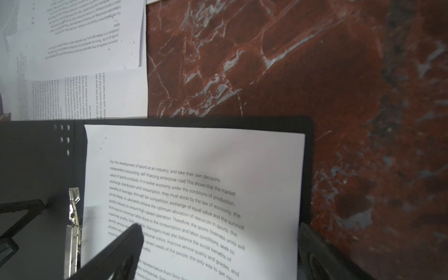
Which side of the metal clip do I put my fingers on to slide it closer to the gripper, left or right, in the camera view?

left

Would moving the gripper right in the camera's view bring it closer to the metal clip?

no

